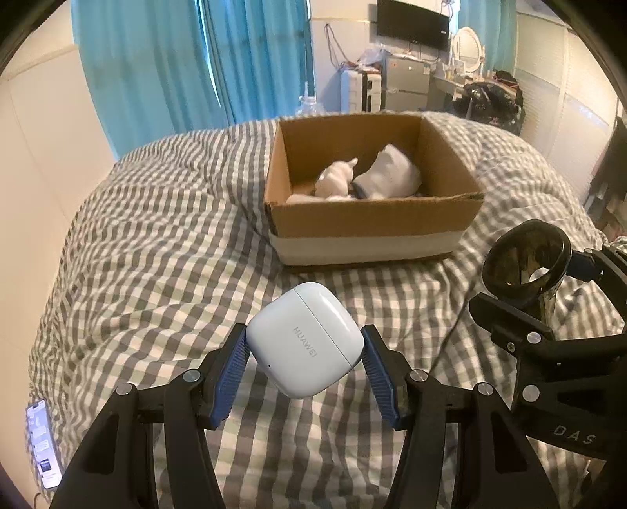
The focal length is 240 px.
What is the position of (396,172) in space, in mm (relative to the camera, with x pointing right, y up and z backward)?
(121, 125, -284)

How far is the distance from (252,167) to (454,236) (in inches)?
12.97

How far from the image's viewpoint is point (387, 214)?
7.85 inches

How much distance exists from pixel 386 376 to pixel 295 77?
2.450 meters

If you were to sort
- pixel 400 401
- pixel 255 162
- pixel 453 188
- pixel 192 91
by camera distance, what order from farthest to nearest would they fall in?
pixel 192 91
pixel 255 162
pixel 453 188
pixel 400 401

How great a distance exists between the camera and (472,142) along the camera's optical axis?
344mm

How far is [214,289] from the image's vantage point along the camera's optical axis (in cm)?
21.0

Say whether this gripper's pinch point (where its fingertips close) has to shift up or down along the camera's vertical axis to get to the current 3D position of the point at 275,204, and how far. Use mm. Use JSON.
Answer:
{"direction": "up", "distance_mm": 87}

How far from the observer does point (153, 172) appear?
364 millimetres

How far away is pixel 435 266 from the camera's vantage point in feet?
0.860

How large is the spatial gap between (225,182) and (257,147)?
0.407ft

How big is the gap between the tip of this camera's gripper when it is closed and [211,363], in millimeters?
59

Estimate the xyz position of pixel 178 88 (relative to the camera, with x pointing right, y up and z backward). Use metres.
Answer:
(-0.821, 1.169, -1.084)

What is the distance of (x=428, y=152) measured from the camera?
28.7cm

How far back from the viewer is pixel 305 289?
11.1 cm

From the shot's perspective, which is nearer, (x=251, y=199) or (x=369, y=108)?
(x=251, y=199)

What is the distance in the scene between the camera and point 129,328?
156 mm

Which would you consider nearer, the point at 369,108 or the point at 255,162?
the point at 255,162

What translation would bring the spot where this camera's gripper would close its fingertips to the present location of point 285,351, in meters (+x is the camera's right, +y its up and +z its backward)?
(-0.008, -0.002, 0.030)

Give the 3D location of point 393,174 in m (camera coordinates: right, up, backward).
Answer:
(0.117, 0.123, -0.285)

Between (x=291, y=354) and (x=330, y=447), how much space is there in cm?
10.2

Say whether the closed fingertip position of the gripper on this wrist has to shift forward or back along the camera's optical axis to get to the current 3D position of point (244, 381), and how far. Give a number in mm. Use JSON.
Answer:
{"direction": "forward", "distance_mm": 21}

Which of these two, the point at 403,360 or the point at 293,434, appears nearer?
the point at 403,360

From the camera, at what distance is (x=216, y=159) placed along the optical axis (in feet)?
1.405

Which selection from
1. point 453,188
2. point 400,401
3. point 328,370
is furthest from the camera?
point 453,188

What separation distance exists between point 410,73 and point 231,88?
5.244ft

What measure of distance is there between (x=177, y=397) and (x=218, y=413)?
0.049 feet
